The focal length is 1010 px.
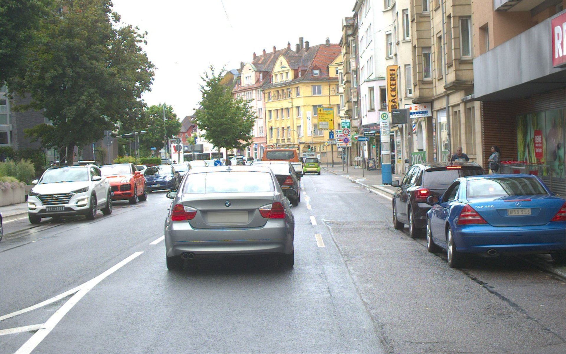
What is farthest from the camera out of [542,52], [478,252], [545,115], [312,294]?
[545,115]

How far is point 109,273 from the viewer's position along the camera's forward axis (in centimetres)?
1387

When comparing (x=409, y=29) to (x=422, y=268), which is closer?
(x=422, y=268)

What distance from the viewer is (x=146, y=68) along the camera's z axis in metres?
61.8

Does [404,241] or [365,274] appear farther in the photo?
[404,241]

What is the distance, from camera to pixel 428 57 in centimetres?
4955

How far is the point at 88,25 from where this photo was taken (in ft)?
188

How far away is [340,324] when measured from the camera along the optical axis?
30.7 feet

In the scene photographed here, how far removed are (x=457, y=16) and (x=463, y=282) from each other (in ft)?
94.5

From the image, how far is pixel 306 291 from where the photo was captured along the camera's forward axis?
11.5m

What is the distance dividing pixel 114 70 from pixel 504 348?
50.7m

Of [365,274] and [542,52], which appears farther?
[542,52]

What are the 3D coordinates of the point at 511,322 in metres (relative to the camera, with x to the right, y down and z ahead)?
(2.16, 1.39, 9.46)

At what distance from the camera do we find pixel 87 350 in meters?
8.28

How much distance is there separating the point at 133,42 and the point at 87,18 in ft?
12.8

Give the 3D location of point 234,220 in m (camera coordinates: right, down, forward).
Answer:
(-0.58, 0.58, 12.65)

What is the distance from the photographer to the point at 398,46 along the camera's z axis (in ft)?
227

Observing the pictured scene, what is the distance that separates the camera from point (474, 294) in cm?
1157

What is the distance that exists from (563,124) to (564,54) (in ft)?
29.5

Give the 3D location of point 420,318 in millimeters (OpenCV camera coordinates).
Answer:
(1329, 1374, 9639)

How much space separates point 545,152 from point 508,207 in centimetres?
2083

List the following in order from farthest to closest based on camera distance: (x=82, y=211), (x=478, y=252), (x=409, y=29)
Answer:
(x=409, y=29)
(x=82, y=211)
(x=478, y=252)

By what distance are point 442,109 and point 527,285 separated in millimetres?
37469
